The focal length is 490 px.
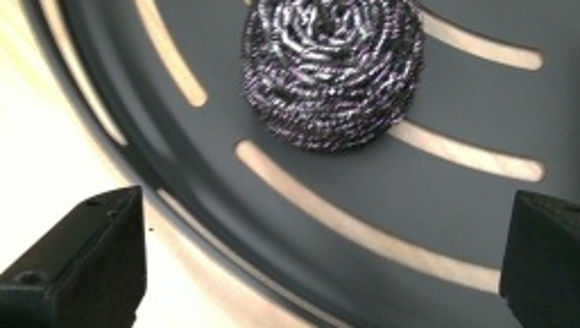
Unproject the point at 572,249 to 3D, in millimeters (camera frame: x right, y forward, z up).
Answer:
(44, 78, -14)

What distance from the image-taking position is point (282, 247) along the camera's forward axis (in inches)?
6.88

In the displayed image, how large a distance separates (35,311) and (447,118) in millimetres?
150

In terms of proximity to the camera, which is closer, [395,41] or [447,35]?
[395,41]

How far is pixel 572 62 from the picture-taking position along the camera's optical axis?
17.6 cm

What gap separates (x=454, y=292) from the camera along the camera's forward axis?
16.7cm

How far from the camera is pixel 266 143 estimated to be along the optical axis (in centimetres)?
18.3

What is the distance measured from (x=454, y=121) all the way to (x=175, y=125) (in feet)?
0.335

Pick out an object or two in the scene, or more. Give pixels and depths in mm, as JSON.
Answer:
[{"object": "steel scourer", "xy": [334, 48], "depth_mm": 147}]

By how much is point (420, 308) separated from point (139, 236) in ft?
0.363

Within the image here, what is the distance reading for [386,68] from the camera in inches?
5.78

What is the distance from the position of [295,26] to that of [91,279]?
0.333 feet

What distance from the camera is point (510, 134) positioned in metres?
0.174

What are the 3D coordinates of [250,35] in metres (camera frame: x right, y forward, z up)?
(-0.012, 0.154, 0.040)

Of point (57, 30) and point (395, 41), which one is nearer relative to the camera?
point (395, 41)

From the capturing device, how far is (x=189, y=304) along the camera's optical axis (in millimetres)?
177

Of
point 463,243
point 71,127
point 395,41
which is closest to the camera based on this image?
point 395,41

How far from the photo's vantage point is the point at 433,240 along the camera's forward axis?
170 millimetres
